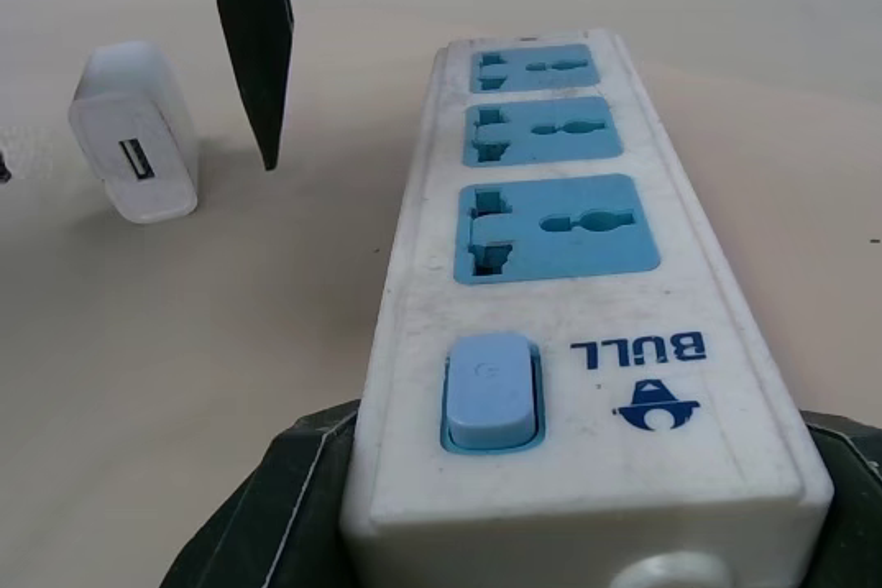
From this photo, how wide is the pale blue switch? approx. 11mm
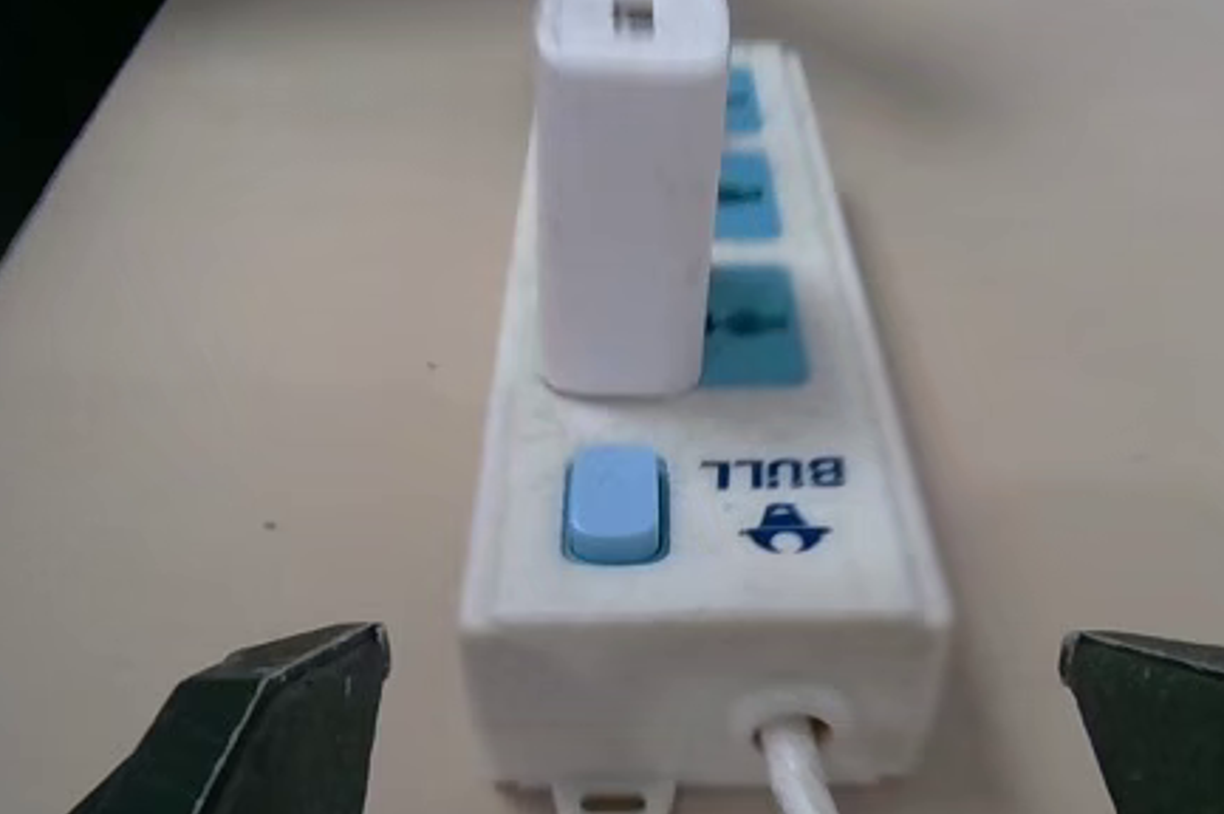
From this photo, how wide is the blue switch at (x=612, y=484)? approx. 12mm
